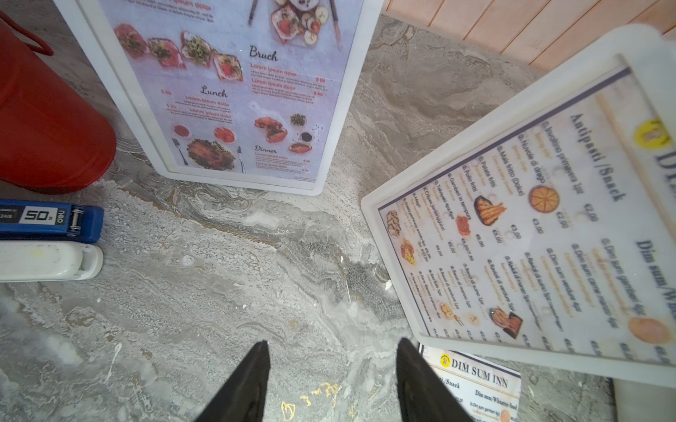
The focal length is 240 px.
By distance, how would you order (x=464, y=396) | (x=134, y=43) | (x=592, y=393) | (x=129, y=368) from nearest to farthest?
(x=134, y=43) < (x=129, y=368) < (x=464, y=396) < (x=592, y=393)

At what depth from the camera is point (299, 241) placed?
0.261 m

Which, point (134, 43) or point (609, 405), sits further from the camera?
point (609, 405)

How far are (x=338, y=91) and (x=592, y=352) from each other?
0.717 feet

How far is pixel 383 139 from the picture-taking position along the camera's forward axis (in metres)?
0.310

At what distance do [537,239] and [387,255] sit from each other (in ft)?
0.449

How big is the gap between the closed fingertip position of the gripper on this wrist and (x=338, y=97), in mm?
148

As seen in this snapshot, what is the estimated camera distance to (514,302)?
172 mm

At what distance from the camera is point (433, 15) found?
38.1 cm

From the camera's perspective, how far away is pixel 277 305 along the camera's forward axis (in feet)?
0.795

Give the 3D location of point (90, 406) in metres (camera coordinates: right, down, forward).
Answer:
(-0.201, 0.148, 0.196)

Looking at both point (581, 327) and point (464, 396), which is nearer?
point (581, 327)

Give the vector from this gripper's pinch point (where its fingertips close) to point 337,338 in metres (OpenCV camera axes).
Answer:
(0.006, 0.070, 0.153)

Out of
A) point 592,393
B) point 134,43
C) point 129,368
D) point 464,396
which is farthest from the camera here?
point 592,393

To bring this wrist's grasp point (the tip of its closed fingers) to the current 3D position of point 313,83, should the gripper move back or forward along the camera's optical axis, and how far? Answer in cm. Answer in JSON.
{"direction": "forward", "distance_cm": 6.4}

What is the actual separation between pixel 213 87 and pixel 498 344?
27.8 centimetres

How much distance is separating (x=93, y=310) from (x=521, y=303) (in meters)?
0.350

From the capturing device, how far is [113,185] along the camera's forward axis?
23.3cm

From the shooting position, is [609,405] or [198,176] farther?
[609,405]

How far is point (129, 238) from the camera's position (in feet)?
0.744

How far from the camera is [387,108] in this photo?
32.1 centimetres

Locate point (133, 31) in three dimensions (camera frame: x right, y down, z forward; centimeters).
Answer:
(-11.2, -9.8, 13.4)

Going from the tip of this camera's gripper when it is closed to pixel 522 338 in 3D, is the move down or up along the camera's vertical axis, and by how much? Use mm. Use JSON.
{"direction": "down", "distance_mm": 33}

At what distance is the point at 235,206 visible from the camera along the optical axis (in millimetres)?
254

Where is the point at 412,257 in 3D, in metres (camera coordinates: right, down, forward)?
(0.081, 0.040, 0.239)

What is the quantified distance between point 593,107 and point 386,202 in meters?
0.154

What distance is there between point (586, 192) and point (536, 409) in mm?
295
